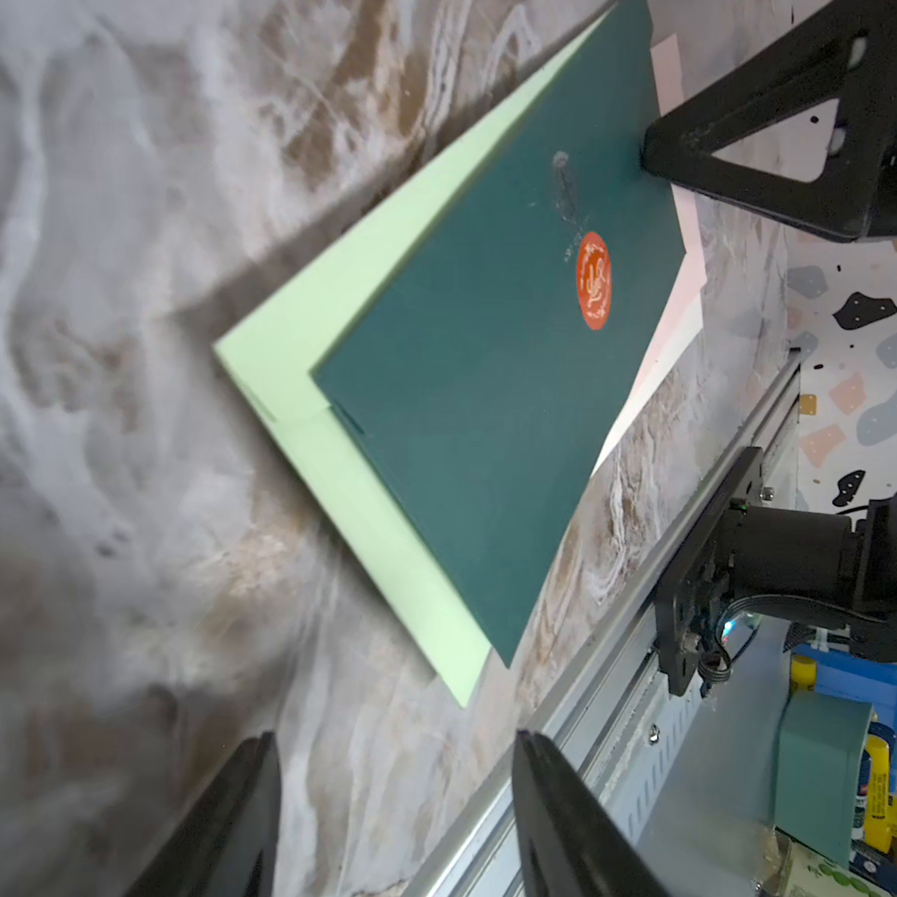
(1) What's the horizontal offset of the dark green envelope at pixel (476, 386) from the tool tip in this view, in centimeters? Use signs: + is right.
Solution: 2.0
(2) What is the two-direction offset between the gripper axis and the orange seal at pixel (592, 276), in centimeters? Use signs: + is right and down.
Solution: (6.7, -6.5)
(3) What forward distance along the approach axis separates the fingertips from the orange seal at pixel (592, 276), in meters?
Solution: 0.124
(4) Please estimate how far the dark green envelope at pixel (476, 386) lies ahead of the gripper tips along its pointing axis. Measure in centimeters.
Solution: 6.7
